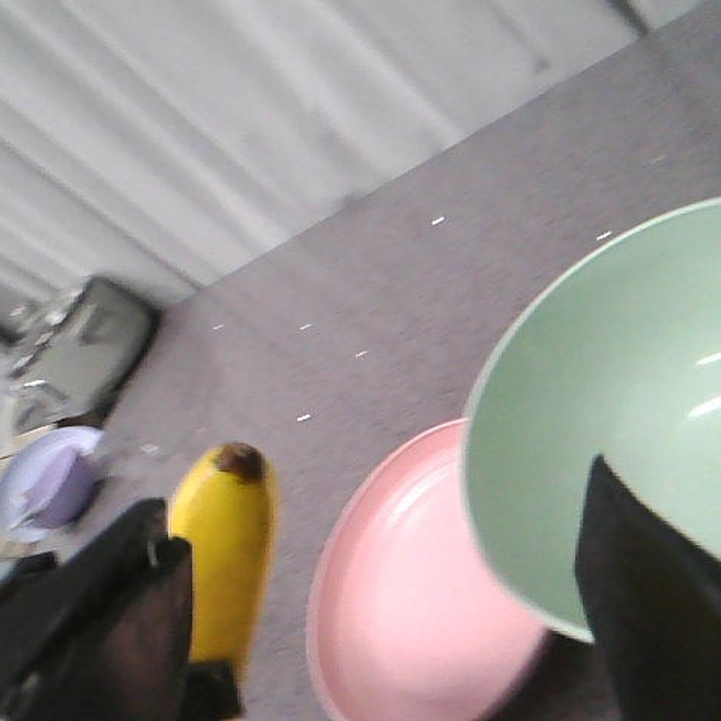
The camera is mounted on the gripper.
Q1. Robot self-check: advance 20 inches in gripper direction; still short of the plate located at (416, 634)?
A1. Nope.

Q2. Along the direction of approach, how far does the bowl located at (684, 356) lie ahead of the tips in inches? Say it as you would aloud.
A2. Nine inches.

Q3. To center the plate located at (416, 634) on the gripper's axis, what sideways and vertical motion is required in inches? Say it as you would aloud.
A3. Right one inch / down nine inches.

